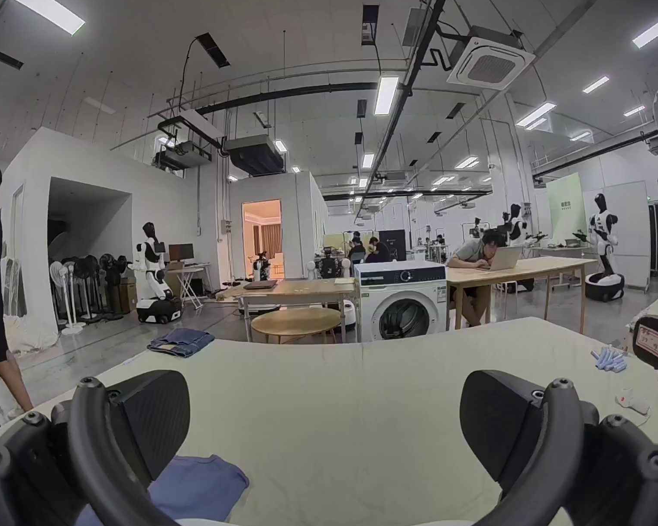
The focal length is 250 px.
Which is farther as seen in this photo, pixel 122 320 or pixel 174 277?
pixel 174 277

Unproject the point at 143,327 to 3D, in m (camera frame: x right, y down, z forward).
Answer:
(-2.683, 0.981, 2.859)

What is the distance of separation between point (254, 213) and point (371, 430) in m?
7.020

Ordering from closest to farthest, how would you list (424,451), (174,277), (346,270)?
(424,451) → (346,270) → (174,277)

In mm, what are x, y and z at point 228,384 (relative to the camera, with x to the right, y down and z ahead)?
(-332, 412, 725)

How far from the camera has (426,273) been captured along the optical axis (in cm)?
151.3

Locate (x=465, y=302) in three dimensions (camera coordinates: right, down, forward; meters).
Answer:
(1.242, 0.367, 2.016)

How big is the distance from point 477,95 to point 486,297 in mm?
6683

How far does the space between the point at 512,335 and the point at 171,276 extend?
5062mm

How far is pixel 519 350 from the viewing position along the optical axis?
0.749 m

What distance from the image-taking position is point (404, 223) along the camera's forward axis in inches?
312.68

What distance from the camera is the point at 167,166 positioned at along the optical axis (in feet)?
16.422

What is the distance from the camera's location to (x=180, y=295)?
13.526 feet

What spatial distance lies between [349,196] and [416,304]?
23.264ft

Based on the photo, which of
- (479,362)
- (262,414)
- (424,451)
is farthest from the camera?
(479,362)

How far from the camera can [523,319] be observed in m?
1.043

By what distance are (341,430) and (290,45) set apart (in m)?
5.879

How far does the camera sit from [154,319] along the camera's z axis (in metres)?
3.001

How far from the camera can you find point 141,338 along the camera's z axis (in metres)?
2.467

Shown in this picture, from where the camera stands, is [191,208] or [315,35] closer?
[315,35]

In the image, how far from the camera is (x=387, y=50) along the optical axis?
13.020ft

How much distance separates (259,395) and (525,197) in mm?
7439
